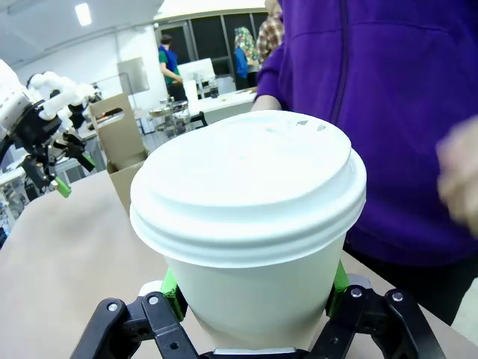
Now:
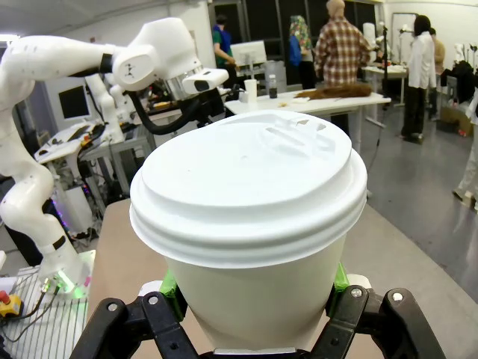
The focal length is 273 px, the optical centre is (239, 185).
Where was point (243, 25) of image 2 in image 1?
[190, 46]
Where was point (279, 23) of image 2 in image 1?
[227, 42]
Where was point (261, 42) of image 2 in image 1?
[208, 59]
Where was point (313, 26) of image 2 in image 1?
hidden
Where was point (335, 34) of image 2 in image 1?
[275, 30]
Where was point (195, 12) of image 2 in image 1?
[142, 38]
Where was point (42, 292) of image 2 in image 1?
out of view
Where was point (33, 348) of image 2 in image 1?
out of view
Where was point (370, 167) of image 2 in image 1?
hidden
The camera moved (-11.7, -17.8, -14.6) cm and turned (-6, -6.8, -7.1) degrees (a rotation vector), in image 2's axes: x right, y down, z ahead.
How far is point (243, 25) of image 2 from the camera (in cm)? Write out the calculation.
Same point in image 1: (190, 46)
Lens distortion: too large to triangulate
Depth: about 551.1 cm
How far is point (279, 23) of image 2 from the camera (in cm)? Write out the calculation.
Same point in image 1: (227, 42)
Lens distortion: too large to triangulate
Depth: about 562.2 cm
